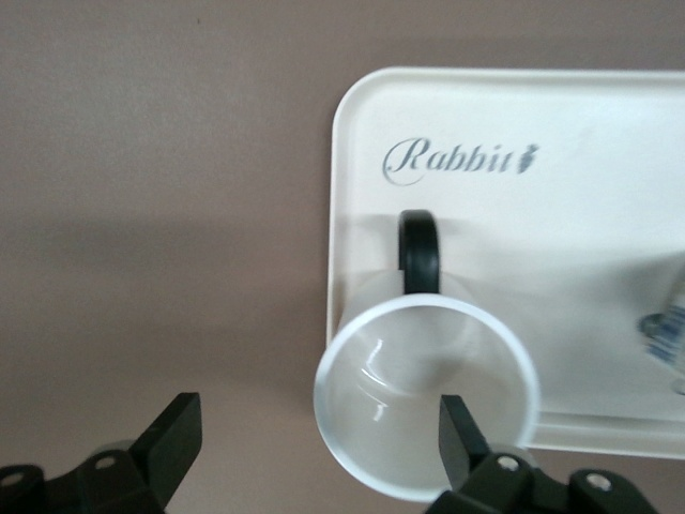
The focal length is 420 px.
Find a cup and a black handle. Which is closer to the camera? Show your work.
Cup: at (412, 343), depth ≈ 26.0 cm
Black handle: at (420, 252), depth ≈ 17.7 cm
Compare the depths: 17.7 < 26.0
Answer: black handle
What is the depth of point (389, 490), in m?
0.185
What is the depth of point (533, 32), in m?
0.227
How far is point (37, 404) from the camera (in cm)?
29.4
